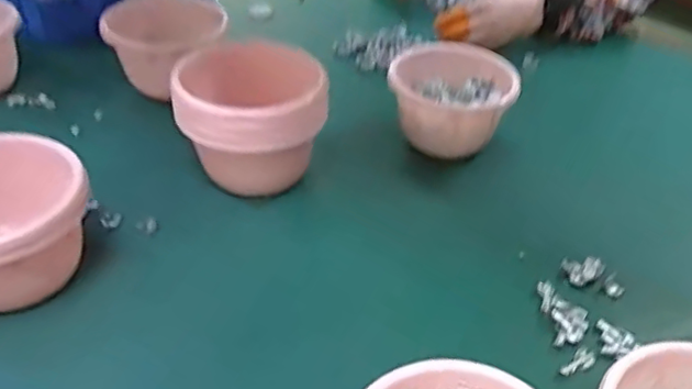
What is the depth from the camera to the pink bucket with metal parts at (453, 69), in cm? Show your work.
Edges: (388, 85), (521, 85)
Actual size across the line of sight: about 15.8 cm
Size in the image = 521 - 388 = 133 px
Focal length: about 650 px
Distance from the camera = focal length * actual size / size in the image = 650 * 15.8 / 133 = 77.2 cm
